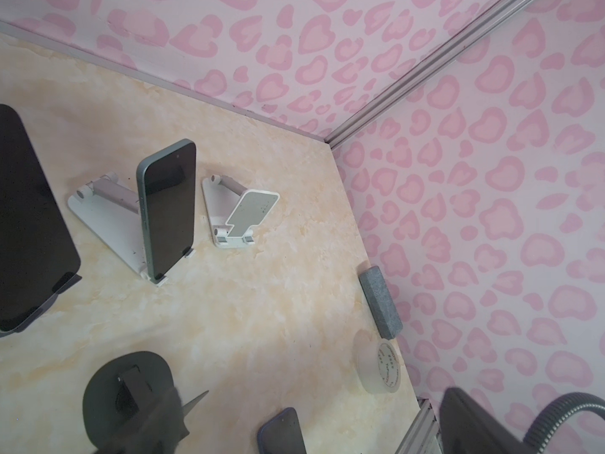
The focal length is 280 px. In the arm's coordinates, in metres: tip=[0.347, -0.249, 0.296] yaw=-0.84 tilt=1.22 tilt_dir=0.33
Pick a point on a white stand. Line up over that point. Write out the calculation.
White stand: at (108, 217)
Spot straight below the gripper: (83, 424)
Error right in the image: about -0.049 m, after correcting for the viewing angle (in raw pixels, the point is right of the landing spot)
Error up in the image: about 0.191 m
Image right, in the arm's axes = (cos(yaw), sin(yaw)) = (cos(-0.84), sin(-0.84)) = (0.667, -0.745)
Image up, in the arm's axes = (-sin(yaw), cos(yaw)) = (0.745, 0.667)
Move = error right * image right + error up * image up = -0.049 * (0.667, -0.745) + 0.191 * (0.745, 0.667) = (0.110, 0.164) m
Target = tip + move = (0.347, -0.249) + (0.110, 0.164) = (0.457, -0.085) m
Length of the move = sqrt(0.110^2 + 0.164^2) = 0.197 m
Lined up before the move (within 0.02 m)? 0.197 >= 0.02, so no
